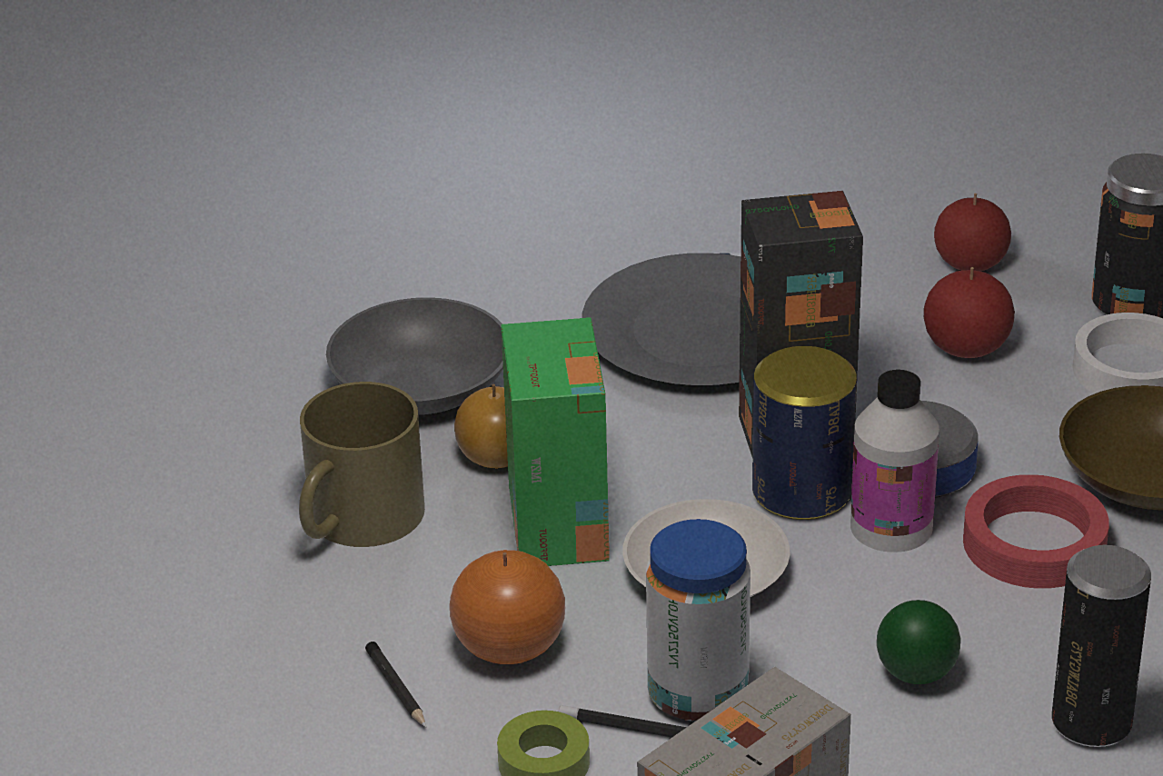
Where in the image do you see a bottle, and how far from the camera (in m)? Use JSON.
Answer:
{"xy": [894, 467], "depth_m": 1.877}

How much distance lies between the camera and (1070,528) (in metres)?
1.939

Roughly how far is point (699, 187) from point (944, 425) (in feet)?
1.471

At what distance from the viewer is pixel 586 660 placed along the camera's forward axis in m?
1.832

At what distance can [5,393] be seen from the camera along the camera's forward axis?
211.2 cm

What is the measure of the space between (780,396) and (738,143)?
0.564 metres

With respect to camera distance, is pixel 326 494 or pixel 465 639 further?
pixel 326 494

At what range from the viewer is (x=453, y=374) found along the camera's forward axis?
2112 mm

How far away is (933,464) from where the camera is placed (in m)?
1.893

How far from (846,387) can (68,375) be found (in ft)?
2.111

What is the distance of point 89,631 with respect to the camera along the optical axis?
6.135 ft

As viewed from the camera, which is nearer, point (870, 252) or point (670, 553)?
point (670, 553)

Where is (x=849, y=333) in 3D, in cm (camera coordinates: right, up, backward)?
(19.7, 4.0, -195.1)

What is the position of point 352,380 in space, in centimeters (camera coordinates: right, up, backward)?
(-18.1, 0.6, -209.2)

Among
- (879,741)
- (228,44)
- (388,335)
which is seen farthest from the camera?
(228,44)

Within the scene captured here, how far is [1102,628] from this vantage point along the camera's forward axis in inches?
66.35

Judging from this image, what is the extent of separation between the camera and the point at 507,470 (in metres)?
2.013

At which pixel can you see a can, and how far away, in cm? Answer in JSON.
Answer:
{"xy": [1100, 645], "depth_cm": 169.3}

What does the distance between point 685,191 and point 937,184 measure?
222 millimetres
